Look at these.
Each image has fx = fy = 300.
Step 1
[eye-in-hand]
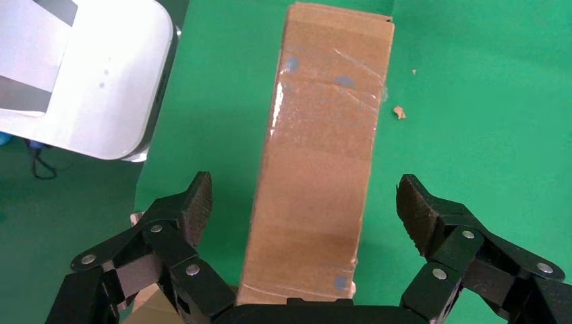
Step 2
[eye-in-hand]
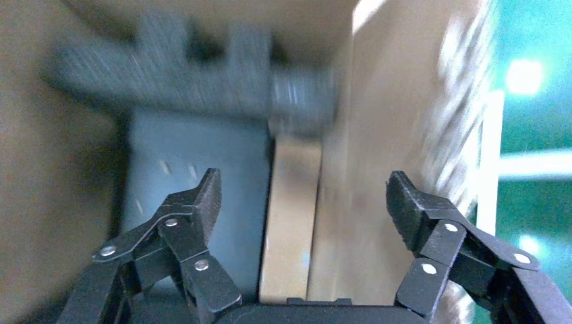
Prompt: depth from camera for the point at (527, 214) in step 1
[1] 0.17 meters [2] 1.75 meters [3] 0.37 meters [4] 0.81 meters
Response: 3

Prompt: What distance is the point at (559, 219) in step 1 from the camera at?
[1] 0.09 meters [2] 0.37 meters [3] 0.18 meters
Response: 2

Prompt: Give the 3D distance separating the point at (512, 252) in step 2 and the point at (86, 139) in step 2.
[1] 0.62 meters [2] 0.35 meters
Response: 2

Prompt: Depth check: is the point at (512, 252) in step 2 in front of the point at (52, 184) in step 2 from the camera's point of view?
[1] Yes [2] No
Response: 1

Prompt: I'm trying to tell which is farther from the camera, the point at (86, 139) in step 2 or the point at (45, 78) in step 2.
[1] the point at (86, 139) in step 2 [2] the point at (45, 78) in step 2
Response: 1

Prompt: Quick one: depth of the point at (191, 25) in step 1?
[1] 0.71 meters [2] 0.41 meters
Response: 2

